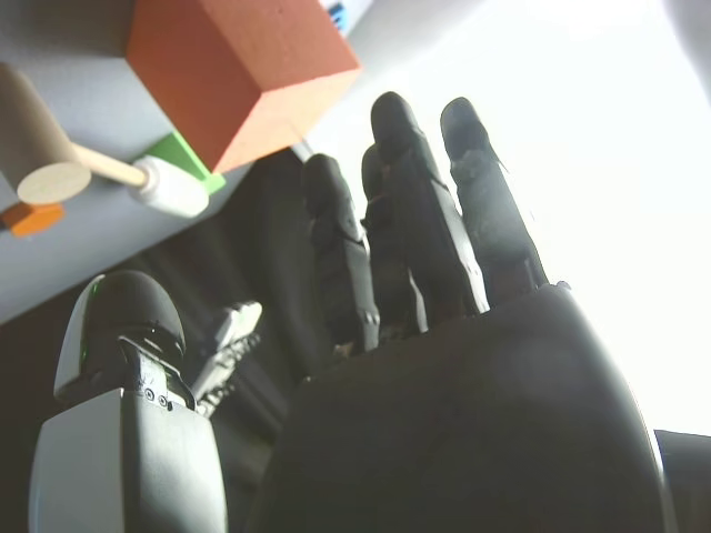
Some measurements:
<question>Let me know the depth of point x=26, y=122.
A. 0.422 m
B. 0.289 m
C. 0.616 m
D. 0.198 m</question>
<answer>D.</answer>
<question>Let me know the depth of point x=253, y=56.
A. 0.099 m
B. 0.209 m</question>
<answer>B.</answer>
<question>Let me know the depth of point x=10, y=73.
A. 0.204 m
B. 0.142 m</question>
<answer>A.</answer>
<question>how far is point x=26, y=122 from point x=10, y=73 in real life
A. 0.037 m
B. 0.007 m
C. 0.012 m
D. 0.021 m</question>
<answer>A.</answer>
